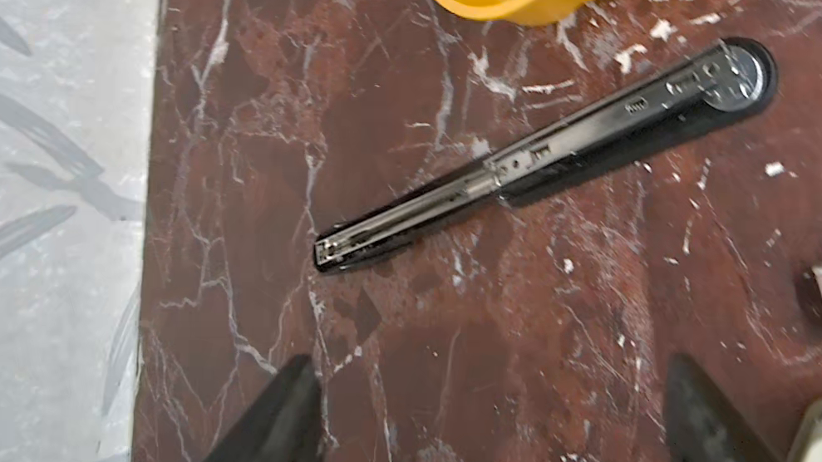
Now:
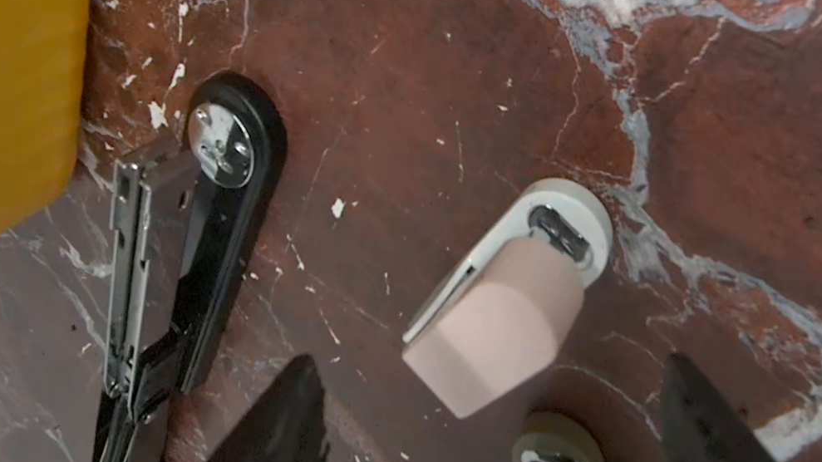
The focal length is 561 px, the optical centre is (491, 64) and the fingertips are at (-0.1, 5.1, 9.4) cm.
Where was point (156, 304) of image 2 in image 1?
[604, 133]
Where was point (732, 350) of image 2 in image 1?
out of view
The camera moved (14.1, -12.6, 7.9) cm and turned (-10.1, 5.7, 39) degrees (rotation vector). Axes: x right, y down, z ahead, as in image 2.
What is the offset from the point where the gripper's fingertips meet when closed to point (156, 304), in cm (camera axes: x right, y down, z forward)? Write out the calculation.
Same point in image 1: (604, 133)
Lens distortion: small
Corrected for the turn = (604, 133) rotated by (10.1, -5.7, -39) degrees = (537, -26)
Shift in x = 537 - 156 = 381 px
Pixels from centre = 537 - 491 = 46 px
Depth = (focal length * move right - pixels from centre * move ahead) / shift = (561 * 14.1 - 46 * 7.9) / 381 = (7910.1 - 363.4) / 381 = 7546.7 / 381 = 19.8 cm
Right of the camera: about -11.8 cm
Down from the camera: about 7.9 cm
Offset = (right, down, depth) - fingertips = (-11.8, 7.9, 19.8) - (-0.1, 5.1, 9.4) = (-11.7, 2.8, 10.4) cm
Between the fingers? no
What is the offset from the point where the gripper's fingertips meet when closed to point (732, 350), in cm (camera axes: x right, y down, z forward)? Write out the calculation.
Same point in image 1: out of view, so can't triangulate
Depth: about 14.5 cm
Right of the camera: about 6.2 cm
Down from the camera: about 6.9 cm
Offset = (right, down, depth) - fingertips = (6.2, 6.9, 14.5) - (-0.1, 5.1, 9.4) = (6.3, 1.8, 5.1) cm
Between the fingers? no
